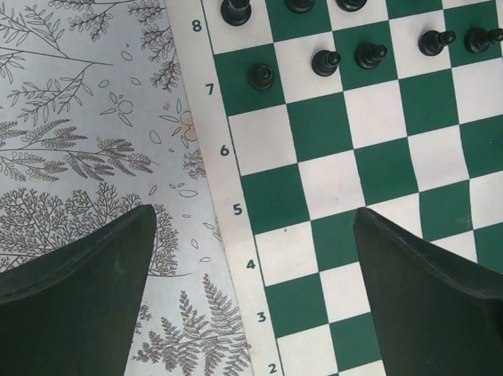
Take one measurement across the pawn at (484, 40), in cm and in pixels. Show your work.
Actual size ~ 2.1 cm
Edge pixels: (465, 40), (502, 40)
Size in pixels = 502 - 465 = 37 px
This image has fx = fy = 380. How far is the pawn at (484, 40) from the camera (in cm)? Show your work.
Distance = focal length * actual size / size in pixels = 380 * 2.1 / 37 = 21.6 cm
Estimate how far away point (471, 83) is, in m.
0.25
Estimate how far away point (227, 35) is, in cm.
22.5
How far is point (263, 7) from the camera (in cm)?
22.6
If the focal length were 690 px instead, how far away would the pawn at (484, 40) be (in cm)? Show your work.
Distance = focal length * actual size / size in pixels = 690 * 2.1 / 37 = 39.2 cm
